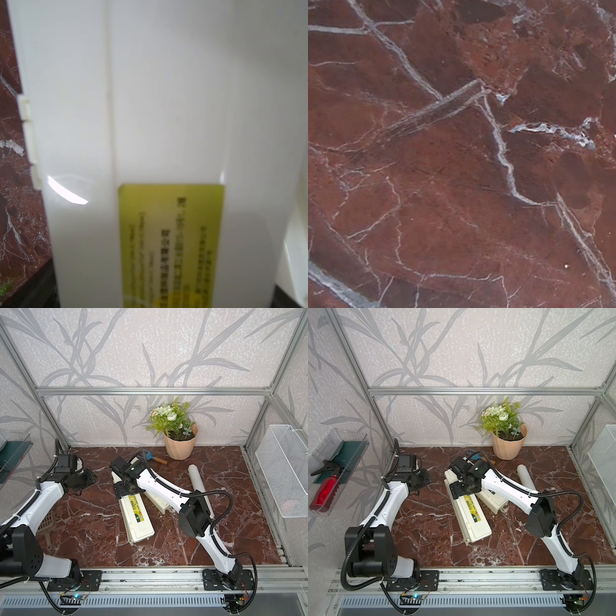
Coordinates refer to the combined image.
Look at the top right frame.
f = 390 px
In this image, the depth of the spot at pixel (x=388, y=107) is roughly 24.3 centimetres.
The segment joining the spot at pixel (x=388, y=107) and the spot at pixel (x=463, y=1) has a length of 7.3 centimetres.
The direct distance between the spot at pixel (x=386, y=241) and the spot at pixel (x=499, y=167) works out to 7.0 centimetres.
